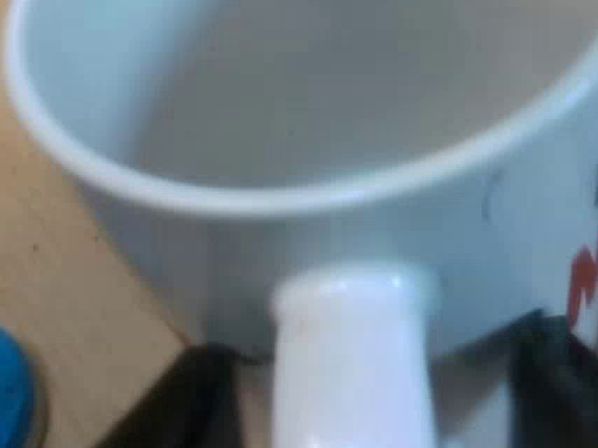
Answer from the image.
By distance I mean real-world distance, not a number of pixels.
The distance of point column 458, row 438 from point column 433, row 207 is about 6 cm.
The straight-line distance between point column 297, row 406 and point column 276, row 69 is 9 cm.
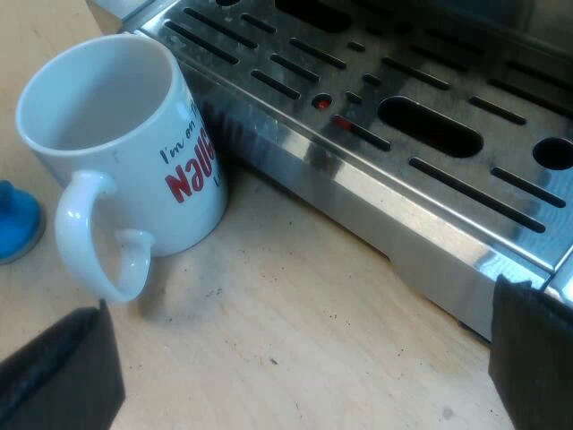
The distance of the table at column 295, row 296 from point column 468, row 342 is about 9 cm.
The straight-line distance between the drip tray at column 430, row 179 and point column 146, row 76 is 16 cm.
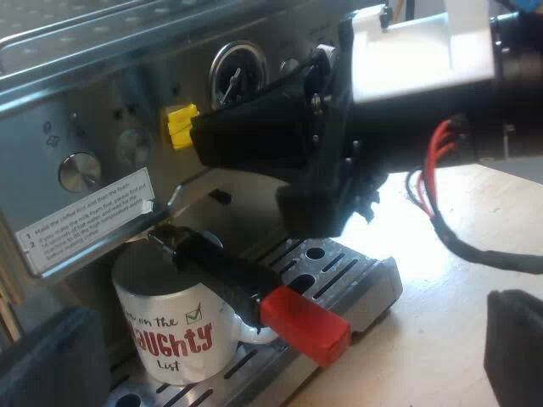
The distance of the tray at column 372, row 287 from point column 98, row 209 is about 29 cm.
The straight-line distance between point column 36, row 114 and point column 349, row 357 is 35 cm.
